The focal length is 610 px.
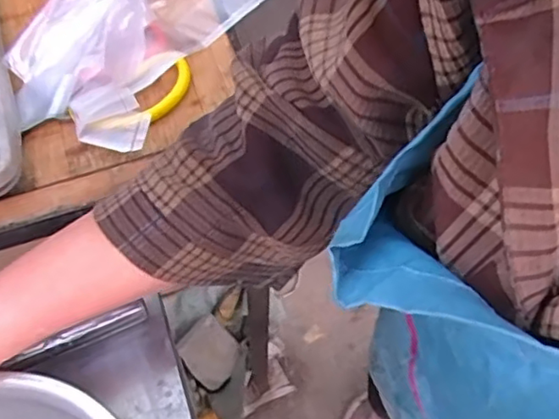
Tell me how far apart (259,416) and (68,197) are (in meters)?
0.826

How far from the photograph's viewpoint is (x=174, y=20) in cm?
49.8

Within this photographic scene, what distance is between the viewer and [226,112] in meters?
0.345

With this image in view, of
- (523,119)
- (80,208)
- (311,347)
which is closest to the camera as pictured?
(523,119)

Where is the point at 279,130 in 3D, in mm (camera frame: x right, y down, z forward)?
(-1, -43, 326)

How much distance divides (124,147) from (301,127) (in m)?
0.183

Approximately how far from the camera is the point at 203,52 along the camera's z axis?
1.596 feet

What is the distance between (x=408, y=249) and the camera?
25.5 centimetres

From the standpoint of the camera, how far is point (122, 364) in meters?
0.448

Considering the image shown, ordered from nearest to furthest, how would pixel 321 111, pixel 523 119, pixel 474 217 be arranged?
1. pixel 523 119
2. pixel 474 217
3. pixel 321 111

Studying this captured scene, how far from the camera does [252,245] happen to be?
0.359 meters

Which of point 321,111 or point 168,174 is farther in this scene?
point 168,174

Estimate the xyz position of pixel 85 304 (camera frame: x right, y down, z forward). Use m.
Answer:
(-0.111, 0.054, 0.348)

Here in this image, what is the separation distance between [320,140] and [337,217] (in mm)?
57

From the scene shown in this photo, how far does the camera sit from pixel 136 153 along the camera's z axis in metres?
0.444

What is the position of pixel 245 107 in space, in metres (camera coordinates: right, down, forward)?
(-0.019, -0.054, 0.323)

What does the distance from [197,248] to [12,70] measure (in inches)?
9.08

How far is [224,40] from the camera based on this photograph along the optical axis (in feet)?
1.621

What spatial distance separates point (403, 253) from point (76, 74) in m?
0.284

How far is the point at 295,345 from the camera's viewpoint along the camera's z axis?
1209 millimetres

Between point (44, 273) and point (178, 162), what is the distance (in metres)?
0.097

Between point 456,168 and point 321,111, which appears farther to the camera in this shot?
point 321,111

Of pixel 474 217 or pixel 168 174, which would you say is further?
pixel 168 174
